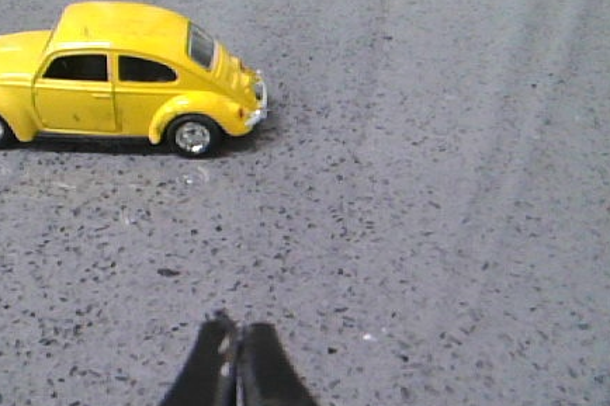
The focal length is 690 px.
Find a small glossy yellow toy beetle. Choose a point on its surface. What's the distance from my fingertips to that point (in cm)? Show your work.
Where the fingertips would meet: at (242, 368), depth: about 11.7 cm
Small glossy yellow toy beetle: at (122, 69), depth: about 22.0 cm
Forward = object depth - fingertip depth = 22.0 - 11.7 = 10.3 cm
Right of the fingertips: about -3.8 cm
Down from the fingertips: about -6.8 cm
Distance = sqrt(forward^2 + right^2 + down^2) = sqrt(10.3^2 + (-3.8)^2 + (-6.8)^2) = 12.9 cm
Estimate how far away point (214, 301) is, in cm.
18.3
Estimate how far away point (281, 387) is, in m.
0.090
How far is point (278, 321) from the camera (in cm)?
17.9
